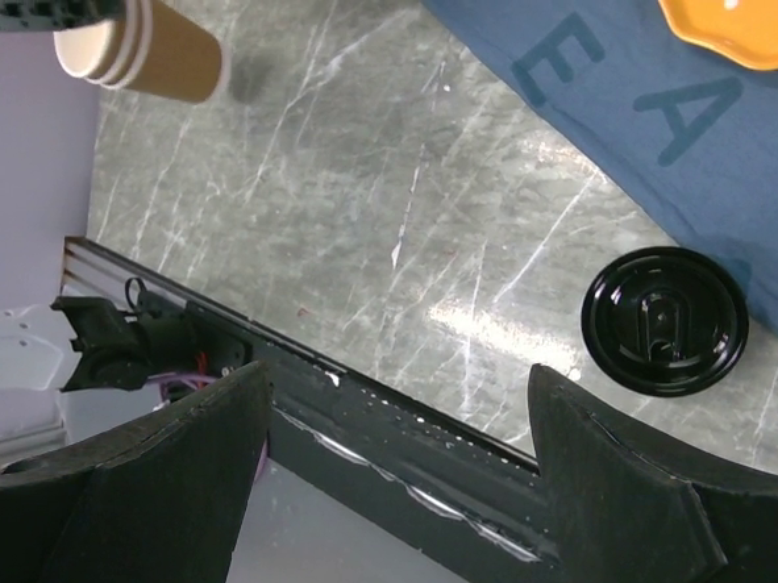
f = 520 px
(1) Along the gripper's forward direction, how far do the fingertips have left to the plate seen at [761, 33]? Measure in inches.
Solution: 9.2 inches
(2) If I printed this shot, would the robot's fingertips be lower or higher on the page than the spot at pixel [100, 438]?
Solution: Higher
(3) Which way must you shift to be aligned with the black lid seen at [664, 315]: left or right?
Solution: Right
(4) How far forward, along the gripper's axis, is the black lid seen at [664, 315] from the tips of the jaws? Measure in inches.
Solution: 4.8 inches
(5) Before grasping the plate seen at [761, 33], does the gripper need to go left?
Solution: No
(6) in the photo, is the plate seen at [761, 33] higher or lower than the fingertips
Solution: Higher
